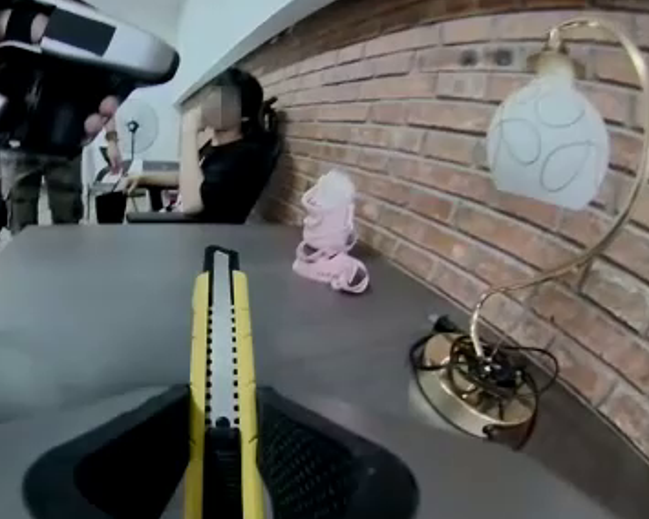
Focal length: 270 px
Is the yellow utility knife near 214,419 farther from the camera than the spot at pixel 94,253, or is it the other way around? spot at pixel 94,253
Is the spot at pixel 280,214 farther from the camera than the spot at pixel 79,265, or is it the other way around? spot at pixel 280,214
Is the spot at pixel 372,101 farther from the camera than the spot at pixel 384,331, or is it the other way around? spot at pixel 372,101
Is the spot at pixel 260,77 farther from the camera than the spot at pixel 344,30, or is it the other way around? spot at pixel 260,77
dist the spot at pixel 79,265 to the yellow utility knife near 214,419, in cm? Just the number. 39.6
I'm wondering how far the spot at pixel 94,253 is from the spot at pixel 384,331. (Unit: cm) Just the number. 48.3
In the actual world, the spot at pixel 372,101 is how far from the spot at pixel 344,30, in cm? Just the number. 28.1
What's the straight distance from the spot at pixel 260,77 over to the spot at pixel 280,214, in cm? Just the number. 72.7
